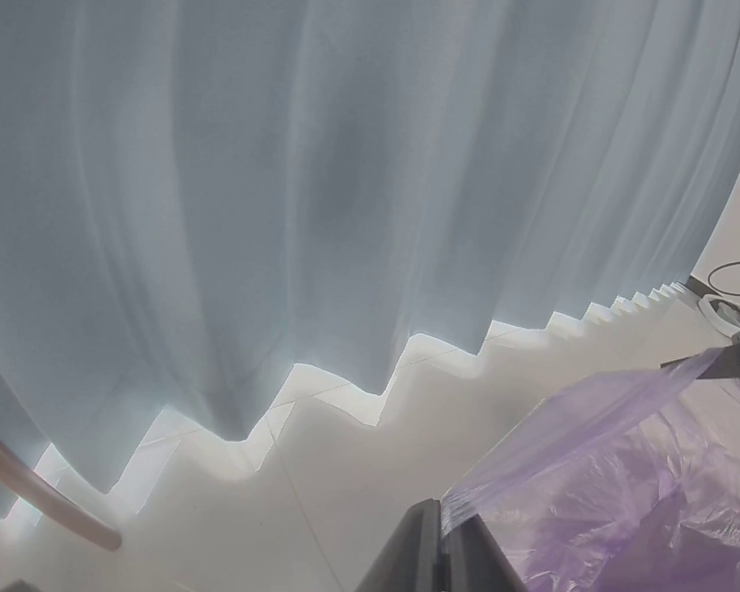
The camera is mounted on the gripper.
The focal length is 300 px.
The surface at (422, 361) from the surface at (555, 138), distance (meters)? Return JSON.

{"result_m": 0.411}

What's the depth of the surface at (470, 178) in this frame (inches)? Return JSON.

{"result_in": 15.7}

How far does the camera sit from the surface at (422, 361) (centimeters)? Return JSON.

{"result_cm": 53.2}

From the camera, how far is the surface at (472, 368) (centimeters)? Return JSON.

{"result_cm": 53.3}

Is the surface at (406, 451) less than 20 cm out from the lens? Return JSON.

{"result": false}

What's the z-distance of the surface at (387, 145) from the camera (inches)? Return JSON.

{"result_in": 10.5}

